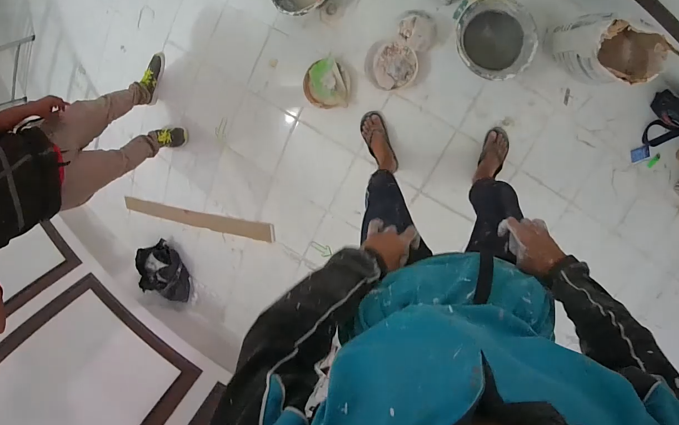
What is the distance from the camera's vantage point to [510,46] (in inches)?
40.28

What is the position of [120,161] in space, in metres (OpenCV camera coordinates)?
(-0.929, -0.174, 1.217)

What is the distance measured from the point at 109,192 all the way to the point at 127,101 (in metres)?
0.822

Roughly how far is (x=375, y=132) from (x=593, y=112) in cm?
89.6

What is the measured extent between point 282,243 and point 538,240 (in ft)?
4.247

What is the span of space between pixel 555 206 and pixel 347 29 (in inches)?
44.14

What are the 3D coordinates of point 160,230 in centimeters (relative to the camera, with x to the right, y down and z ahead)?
(-106.3, 13.6, 183.4)

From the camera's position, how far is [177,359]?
156.1 centimetres

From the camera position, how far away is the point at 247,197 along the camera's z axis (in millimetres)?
1617

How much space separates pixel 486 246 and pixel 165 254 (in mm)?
1790

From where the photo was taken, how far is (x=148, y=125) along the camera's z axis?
1.612 meters

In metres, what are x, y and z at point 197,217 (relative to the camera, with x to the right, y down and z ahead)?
(-0.777, 0.044, 1.756)

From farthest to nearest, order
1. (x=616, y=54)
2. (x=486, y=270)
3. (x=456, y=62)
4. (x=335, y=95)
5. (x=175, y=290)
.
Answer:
(x=175, y=290)
(x=335, y=95)
(x=456, y=62)
(x=616, y=54)
(x=486, y=270)

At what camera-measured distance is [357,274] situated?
20.70 inches

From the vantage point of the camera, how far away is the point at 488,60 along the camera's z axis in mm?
982

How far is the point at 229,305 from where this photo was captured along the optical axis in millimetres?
1895

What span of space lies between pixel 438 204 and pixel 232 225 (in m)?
1.010

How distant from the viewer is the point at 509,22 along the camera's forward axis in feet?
3.424

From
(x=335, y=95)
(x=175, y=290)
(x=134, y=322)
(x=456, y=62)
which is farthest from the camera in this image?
(x=175, y=290)

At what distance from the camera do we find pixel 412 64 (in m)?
1.172

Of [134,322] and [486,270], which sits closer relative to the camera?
[486,270]

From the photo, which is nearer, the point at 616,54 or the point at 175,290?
the point at 616,54

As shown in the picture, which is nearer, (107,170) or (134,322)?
(107,170)
